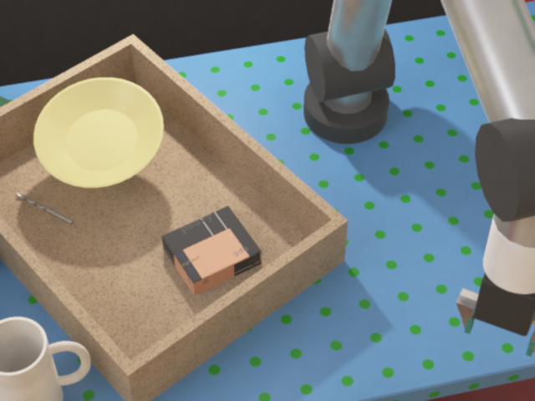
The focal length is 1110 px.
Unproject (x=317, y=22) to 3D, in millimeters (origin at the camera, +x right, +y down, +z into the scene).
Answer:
(77, -276, 1722)

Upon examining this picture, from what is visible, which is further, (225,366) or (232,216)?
(232,216)

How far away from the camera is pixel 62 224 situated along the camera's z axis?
1314 mm

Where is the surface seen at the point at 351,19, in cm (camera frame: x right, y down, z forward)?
(9.3, -20.1, 123.2)

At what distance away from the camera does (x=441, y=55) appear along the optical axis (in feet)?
4.913

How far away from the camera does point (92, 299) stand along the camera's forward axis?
4.087 ft

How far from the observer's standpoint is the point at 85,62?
4.542 feet

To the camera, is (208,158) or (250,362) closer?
(250,362)

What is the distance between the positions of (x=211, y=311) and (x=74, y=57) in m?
0.653

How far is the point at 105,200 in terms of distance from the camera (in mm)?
1336

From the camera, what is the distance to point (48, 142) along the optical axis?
130.9 centimetres

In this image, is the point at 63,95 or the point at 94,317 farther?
the point at 63,95

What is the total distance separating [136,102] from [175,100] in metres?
0.073

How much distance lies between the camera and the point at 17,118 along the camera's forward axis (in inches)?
53.10

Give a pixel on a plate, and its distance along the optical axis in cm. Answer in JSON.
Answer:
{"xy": [98, 132], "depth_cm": 132.5}

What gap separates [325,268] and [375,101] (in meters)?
0.253

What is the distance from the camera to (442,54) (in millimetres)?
1499

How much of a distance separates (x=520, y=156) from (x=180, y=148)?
615 millimetres
